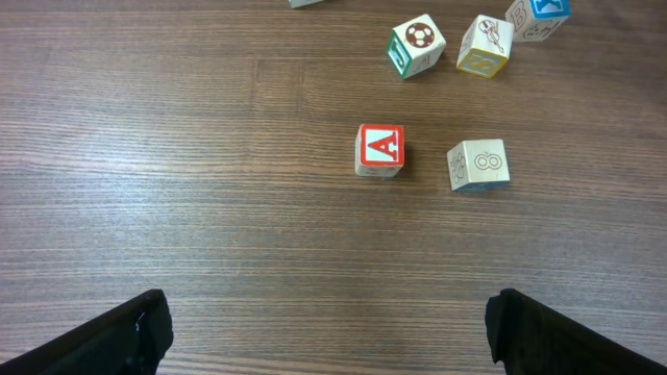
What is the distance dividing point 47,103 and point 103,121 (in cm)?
4.5

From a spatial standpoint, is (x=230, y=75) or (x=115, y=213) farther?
(x=230, y=75)

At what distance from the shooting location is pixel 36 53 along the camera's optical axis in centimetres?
26.1

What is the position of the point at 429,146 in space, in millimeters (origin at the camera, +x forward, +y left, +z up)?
(260, -73, 32)

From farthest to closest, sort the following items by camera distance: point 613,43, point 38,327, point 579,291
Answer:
point 613,43, point 579,291, point 38,327

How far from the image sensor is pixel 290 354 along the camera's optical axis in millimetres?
225

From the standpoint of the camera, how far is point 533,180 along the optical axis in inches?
10.19

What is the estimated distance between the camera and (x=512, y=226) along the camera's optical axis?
251 mm

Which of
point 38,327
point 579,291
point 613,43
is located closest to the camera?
point 38,327

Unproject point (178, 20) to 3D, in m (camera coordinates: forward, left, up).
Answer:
(0.272, 0.127, 0.137)

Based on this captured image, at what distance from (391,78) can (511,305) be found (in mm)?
217

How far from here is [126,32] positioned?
10.55 inches

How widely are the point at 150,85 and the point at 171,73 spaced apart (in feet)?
0.061

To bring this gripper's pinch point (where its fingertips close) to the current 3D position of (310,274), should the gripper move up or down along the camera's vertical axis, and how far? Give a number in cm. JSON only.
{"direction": "down", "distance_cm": 2.7}

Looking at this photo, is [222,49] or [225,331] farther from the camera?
[222,49]

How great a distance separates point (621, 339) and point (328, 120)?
263mm

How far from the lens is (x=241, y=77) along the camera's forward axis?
0.265m

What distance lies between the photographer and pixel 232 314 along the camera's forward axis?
228 mm

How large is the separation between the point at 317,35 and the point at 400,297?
8.40 inches

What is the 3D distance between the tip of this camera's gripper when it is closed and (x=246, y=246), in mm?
156

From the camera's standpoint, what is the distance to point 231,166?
0.250 metres

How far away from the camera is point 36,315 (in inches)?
8.75

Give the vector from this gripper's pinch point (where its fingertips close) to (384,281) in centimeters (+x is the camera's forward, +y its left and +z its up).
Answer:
(14.2, -3.6, -3.2)

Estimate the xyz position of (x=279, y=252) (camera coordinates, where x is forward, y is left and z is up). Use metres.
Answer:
(0.239, 0.039, -0.045)

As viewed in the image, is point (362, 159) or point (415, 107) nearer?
point (362, 159)

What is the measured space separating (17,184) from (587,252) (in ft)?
1.372

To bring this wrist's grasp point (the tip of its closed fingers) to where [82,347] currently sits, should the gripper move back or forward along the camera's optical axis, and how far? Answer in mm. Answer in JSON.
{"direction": "back", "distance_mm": 31}
